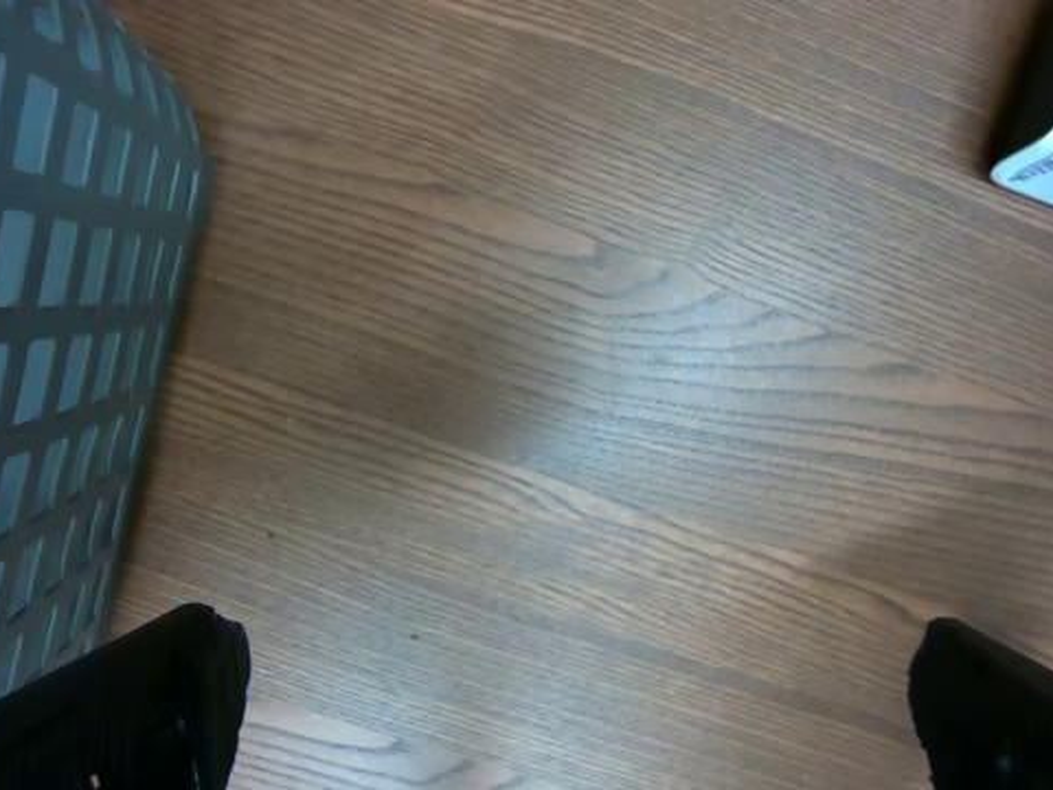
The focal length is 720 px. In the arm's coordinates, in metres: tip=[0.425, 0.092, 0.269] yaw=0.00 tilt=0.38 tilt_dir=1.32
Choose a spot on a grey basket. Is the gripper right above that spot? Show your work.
Grey basket: pixel (38, 165)
Going straight down, the gripper lands at: (516, 414)
Offset right in the image ≈ -0.131 m
Offset up in the image ≈ 0.084 m
Image right, in the arm's axes = (cos(yaw), sin(yaw)) = (cos(0.00), sin(0.00)) = (1.000, 0.000)
Image up, in the arm's axes = (-sin(yaw), cos(yaw)) = (0.000, 1.000)
Move = offset right × image right + offset up × image up = -0.131 × (1.000, 0.000) + 0.084 × (0.000, 1.000) = (-0.131, 0.084) m
Target = tip + move = (0.425, 0.092) + (-0.131, 0.084) = (0.294, 0.176) m
Distance to move = √((-0.131)² + 0.084²) = 0.156 m
Lined up (within 0.02 m)? 0.156 ≥ 0.02, so no
